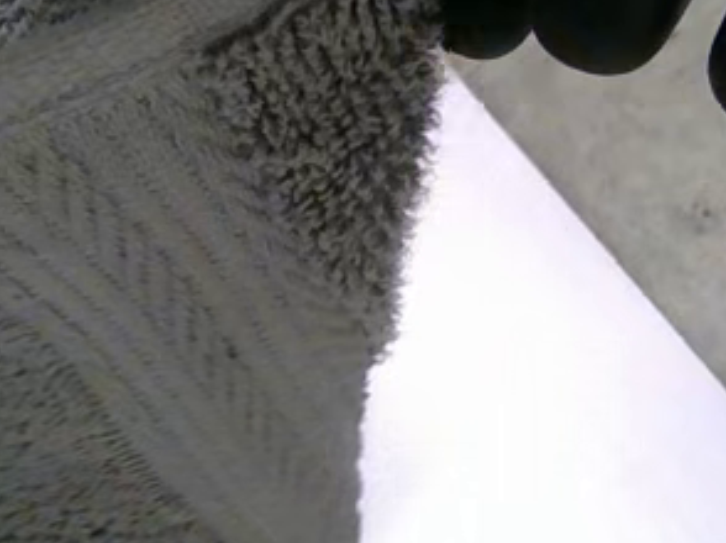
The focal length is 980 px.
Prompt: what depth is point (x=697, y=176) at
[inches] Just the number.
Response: 27.0

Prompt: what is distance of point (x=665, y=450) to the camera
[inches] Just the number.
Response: 25.0

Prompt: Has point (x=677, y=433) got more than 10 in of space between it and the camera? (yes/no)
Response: Yes

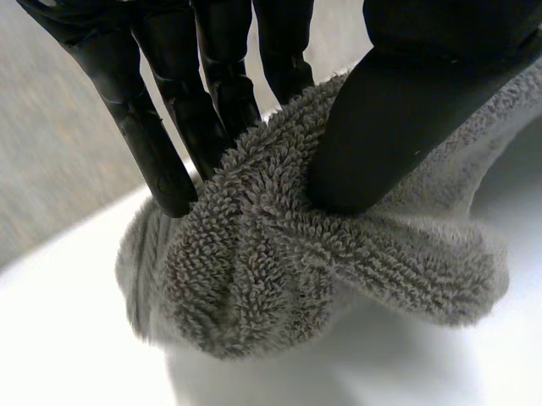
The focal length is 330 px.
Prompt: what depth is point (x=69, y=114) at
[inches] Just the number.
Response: 22.9

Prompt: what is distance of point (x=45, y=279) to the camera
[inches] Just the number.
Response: 18.2

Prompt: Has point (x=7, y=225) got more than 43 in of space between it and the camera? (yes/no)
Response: No

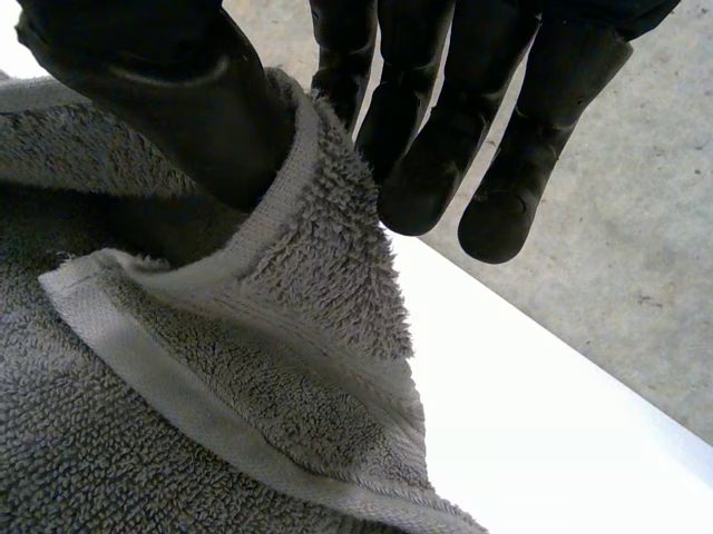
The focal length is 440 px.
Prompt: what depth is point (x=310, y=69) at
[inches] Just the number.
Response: 26.4

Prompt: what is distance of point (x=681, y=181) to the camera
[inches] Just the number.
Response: 20.6

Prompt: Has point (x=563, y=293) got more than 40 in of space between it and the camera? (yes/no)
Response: No

